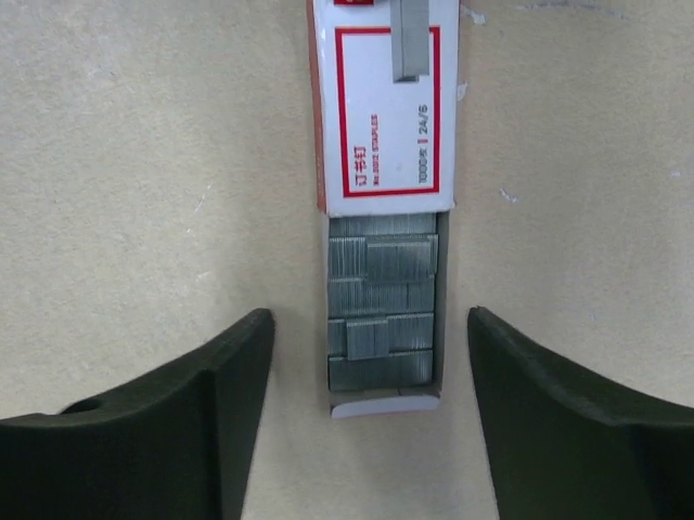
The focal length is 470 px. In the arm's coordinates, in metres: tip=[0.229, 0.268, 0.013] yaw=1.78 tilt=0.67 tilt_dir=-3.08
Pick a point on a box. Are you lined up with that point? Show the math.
Box: pixel (383, 81)
Spot straight below the gripper: (368, 314)
Offset right in the image ≈ 0.003 m
Offset up in the image ≈ 0.069 m
Image right, in the arm's axes = (cos(yaw), sin(yaw)) = (cos(1.78), sin(1.78)) = (-0.208, 0.978)
Image up, in the arm's axes = (-sin(yaw), cos(yaw)) = (-0.978, -0.208)
Move = offset right × image right + offset up × image up = 0.003 × (-0.208, 0.978) + 0.069 × (-0.978, -0.208) = (-0.068, -0.011) m
Target = tip + move = (0.229, 0.268) + (-0.068, -0.011) = (0.161, 0.257) m
Length of the move = √((-0.068)² + (-0.011)²) = 0.069 m
Lined up (within 0.02 m)? 0.069 ≥ 0.02, so no
